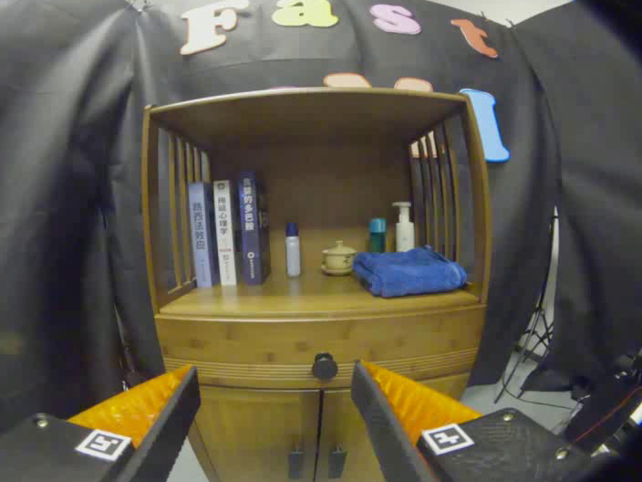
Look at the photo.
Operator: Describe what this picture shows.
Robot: A gripper with orange fingers faces a wooden cabinet whose open shelf holds three books, some bottles, a small lidded cup and a blue towel, with a dark curtain and colorful letters behind it.
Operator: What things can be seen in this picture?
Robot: Wooden cabinet, books, bottles, lidded cup, blue towel, letters, dark curtain, gripper
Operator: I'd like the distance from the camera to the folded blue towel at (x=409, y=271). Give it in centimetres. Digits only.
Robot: 48.8
